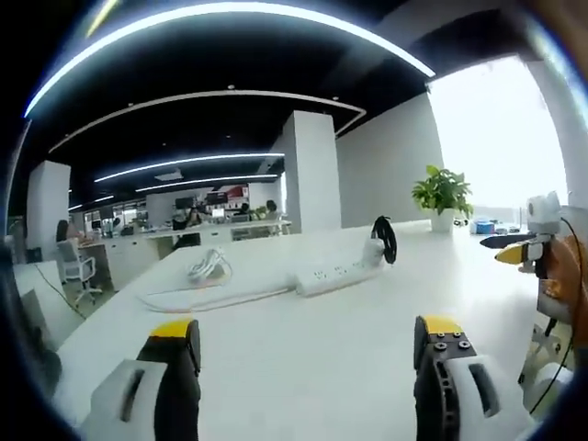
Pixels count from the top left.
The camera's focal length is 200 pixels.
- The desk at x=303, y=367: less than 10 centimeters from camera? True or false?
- False.
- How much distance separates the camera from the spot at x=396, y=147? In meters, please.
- 2.52 meters.
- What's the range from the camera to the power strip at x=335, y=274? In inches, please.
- 14 inches.
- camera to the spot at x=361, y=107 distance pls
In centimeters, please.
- 273 centimeters.
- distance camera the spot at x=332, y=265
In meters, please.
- 0.38 meters.
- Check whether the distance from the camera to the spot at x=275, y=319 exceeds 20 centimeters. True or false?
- True.
